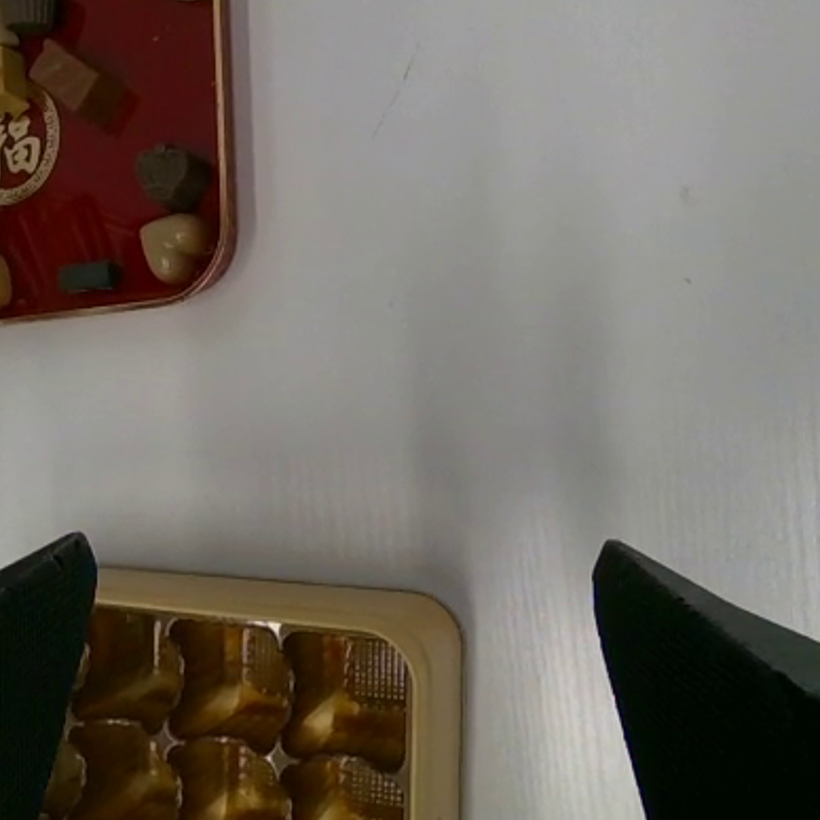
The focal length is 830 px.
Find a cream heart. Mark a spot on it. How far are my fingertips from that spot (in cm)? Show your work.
Where the fingertips would meet: at (340, 557), depth ≈ 14.9 cm
Cream heart: at (176, 241), depth ≈ 32.5 cm
Ahead = object depth - fingertip depth = 32.5 - 14.9 = 17.6 cm
Right of the fingertips ≈ -6.8 cm
Down from the fingertips ≈ -10.3 cm
Distance = √(ahead² + right² + down²) = √(17.6² + (-6.8)² + (-10.3)²) = 21.5 cm
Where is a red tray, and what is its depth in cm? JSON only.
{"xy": [163, 45], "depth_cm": 33.8}
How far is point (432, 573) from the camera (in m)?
0.304
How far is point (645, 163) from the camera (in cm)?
27.4
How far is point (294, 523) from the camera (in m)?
0.323
